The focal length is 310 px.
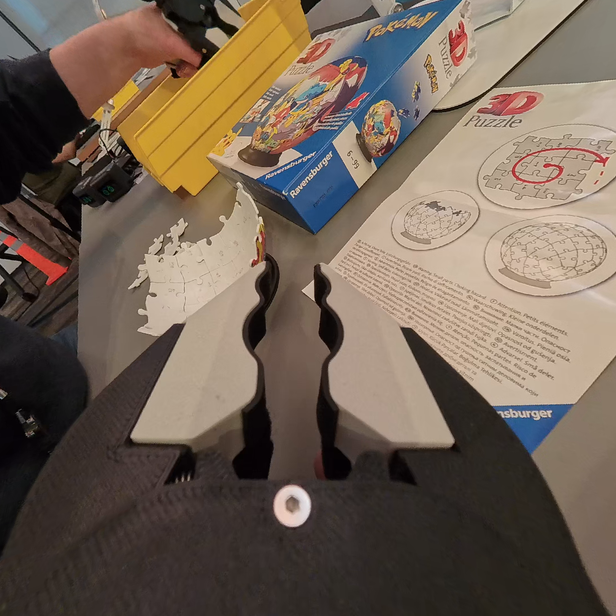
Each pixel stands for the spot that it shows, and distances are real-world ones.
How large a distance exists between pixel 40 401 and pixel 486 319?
1.144ft

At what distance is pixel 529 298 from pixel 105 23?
546mm

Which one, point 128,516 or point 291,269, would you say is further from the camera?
point 291,269

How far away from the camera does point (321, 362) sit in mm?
185

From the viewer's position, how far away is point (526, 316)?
0.14 m

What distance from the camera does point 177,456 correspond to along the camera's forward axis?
6.0 cm

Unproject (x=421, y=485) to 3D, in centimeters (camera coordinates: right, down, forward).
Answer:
(2.0, 3.2, 5.9)

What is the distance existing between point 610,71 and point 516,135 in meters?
0.06

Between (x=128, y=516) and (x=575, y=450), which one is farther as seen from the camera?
(x=575, y=450)

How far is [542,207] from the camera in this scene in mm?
166

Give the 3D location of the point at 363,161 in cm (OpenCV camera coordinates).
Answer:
(4.2, -11.3, 23.5)

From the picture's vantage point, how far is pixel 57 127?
1.234 ft

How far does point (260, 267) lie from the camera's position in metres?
0.12

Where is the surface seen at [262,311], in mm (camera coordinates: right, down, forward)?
(-16, 1, 104)

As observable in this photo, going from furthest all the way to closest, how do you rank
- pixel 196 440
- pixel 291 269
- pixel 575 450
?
pixel 291 269
pixel 575 450
pixel 196 440

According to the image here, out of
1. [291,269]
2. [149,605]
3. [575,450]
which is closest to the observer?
[149,605]

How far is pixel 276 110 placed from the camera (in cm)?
29.9

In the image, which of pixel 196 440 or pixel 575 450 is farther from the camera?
pixel 575 450

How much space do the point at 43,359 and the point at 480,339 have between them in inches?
14.42

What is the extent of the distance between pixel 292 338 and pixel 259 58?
0.39 meters

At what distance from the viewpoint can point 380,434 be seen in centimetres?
6.7

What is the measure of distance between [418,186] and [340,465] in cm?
18.6

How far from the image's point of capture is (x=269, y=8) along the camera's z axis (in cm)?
35.7
